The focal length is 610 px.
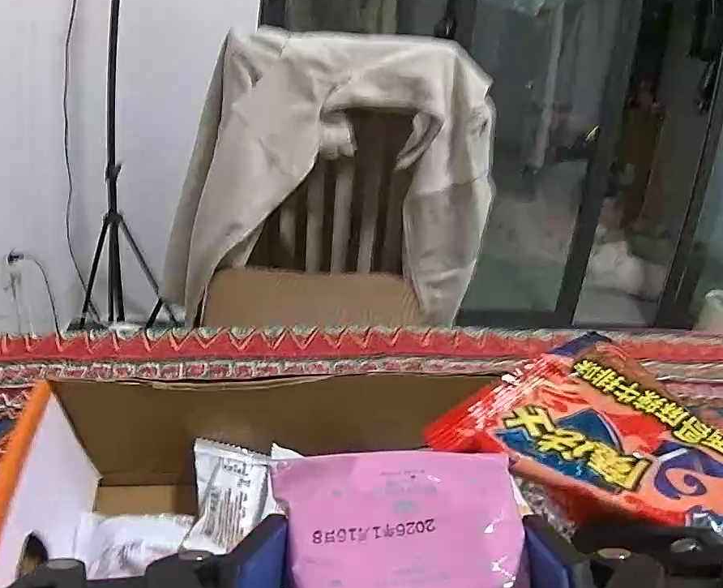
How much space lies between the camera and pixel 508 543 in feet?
0.396

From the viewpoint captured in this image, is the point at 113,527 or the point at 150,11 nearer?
the point at 113,527

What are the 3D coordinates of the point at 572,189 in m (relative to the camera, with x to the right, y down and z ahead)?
(0.761, -0.399, 2.110)

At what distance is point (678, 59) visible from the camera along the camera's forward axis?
298.8 cm

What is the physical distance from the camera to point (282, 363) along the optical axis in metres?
0.427

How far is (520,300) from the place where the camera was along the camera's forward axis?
220.5 cm

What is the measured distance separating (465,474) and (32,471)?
0.189m

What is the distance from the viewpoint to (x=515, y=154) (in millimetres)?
2238

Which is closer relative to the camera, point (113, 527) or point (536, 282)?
point (113, 527)

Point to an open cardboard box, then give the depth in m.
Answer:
(129,423), 0.286 m

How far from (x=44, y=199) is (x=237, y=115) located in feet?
2.125

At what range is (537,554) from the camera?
113 millimetres

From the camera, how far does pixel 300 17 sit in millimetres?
1716

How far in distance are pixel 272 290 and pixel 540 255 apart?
4.626 feet

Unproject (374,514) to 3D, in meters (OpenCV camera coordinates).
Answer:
(0.003, 0.048, 0.128)

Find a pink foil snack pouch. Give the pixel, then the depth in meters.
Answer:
(404, 553), 0.120 meters

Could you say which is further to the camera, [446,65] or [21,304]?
[21,304]

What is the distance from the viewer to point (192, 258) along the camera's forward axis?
1051 mm

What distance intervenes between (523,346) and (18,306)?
122.1cm
